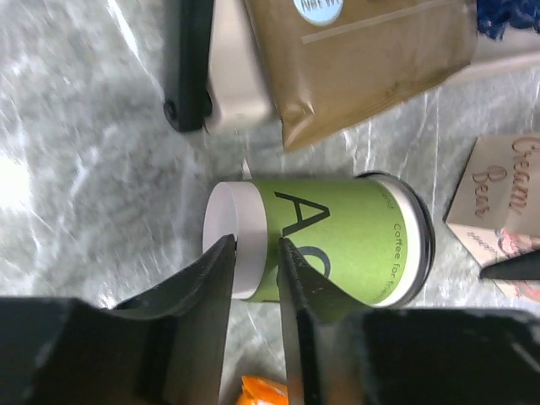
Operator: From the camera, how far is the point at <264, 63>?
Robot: Around 16.5cm.
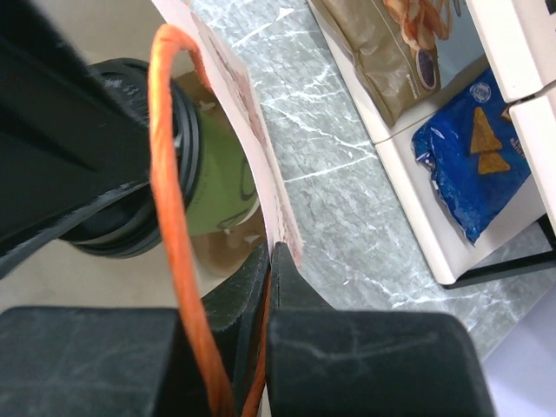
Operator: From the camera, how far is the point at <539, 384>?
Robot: Around 50.8cm.
